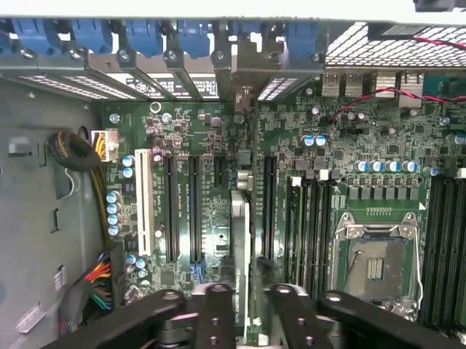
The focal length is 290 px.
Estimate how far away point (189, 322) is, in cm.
9.4
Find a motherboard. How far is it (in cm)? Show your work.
Location: (222, 185)
Opposite edges: (109, 229), (429, 203)
Size in pixels = sqrt((429 - 109)^2 + (229 - 203)^2) = 321 px
Physical size ≈ 27.2 cm
Depth = focal length * physical size / size in pixels = 290 * 27.2 / 321 = 24.6 cm
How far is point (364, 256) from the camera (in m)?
0.249
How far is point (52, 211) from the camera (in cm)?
17.9
